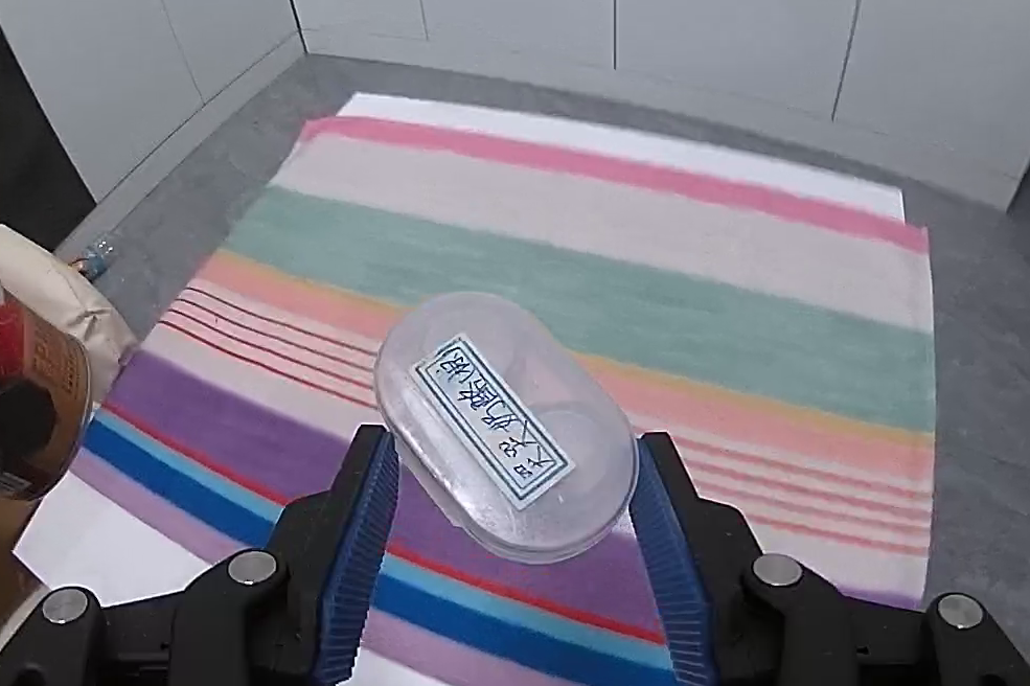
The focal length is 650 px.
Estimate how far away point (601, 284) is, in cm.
44.5
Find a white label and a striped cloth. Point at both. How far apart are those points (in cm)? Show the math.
White label: at (477, 403), depth ≈ 11.5 cm
Striped cloth: at (750, 303), depth ≈ 42.0 cm
Offset across the image ≈ 17.3 cm
Depth offset = 42.0 - 11.5 = 30.5 cm
Distance = √(offset across the image² + depth offset²) = √(17.3² + 30.5²) = 35.1 cm
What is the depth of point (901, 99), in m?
1.02
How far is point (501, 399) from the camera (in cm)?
11.5
